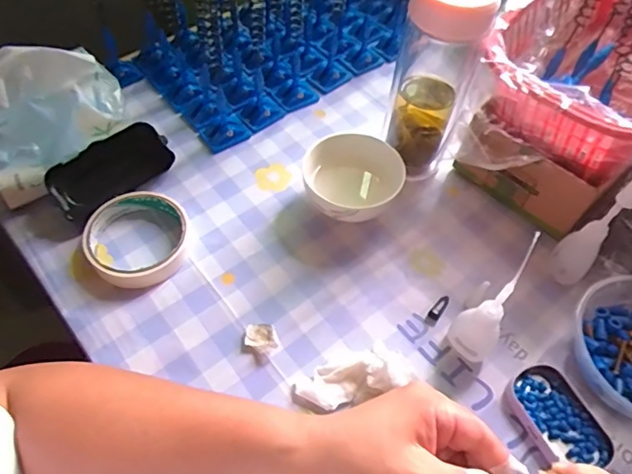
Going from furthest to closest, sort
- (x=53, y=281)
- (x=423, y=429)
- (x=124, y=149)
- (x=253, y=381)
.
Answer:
(x=124, y=149) > (x=53, y=281) > (x=253, y=381) > (x=423, y=429)

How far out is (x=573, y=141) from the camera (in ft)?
1.36

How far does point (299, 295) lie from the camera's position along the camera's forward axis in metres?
0.43

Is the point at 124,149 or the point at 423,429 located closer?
the point at 423,429

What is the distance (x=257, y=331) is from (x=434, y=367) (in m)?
0.14

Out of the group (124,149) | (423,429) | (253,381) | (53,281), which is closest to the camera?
(423,429)

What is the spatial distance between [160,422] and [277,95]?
0.37m

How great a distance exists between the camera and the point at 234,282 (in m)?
0.43

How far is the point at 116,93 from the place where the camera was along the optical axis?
0.48 m

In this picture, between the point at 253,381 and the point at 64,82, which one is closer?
the point at 253,381

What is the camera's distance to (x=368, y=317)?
0.42m

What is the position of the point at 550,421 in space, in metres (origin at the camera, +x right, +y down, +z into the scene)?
(0.170, 0.134, 0.378)

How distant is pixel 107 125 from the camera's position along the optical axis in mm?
462

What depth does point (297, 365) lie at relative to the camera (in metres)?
0.39

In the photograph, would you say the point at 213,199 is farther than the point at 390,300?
Yes

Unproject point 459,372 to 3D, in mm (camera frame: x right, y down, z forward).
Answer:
(111, 105, 401)

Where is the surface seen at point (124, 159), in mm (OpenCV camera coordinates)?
(-177, -71, 469)

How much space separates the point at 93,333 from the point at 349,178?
0.26 metres

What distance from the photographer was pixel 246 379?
38.7 centimetres

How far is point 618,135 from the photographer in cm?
35.9

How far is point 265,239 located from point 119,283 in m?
0.13

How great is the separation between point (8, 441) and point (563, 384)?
0.38 meters

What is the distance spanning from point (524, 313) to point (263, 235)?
0.23m
